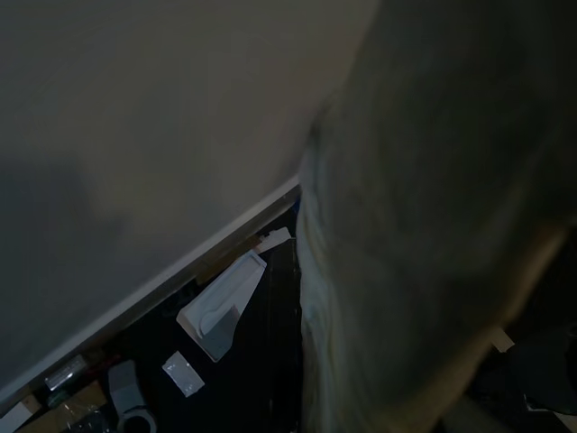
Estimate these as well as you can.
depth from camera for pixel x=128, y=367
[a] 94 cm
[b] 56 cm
b
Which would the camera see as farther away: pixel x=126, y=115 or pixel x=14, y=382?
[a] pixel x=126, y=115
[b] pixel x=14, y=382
b
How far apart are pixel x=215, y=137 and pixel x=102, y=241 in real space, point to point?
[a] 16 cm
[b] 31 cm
a
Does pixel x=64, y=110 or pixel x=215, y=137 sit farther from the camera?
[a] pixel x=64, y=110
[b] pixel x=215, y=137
b
